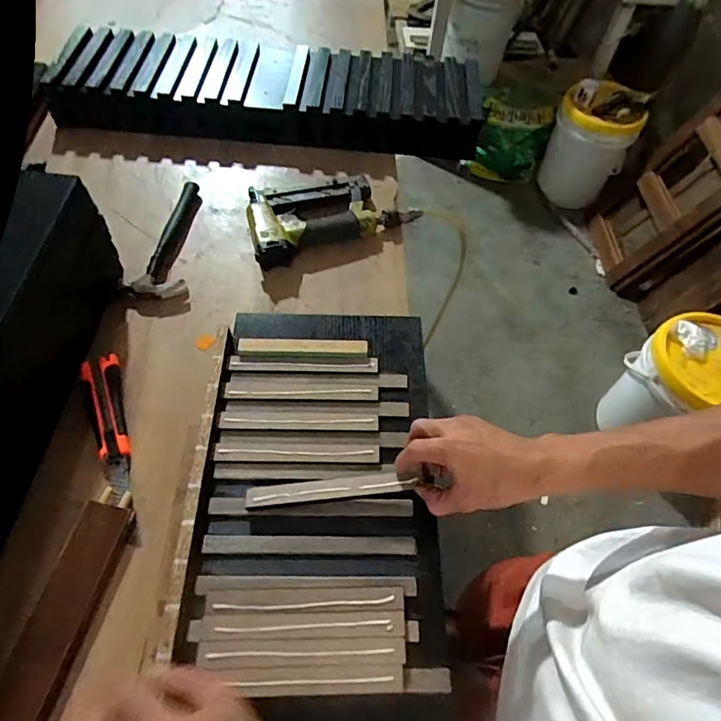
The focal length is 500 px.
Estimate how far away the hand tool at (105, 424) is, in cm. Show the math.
Opposite edges: (101, 356), (116, 495)
Physical span parallel to the image plane ≈ 15.1 cm
Apparent span = √((116 − 101)² + (495 − 356)²) = 140 px
Distance = focal length × physical span ÷ apparent span = 500 × 15.1 ÷ 140 = 53.9 cm
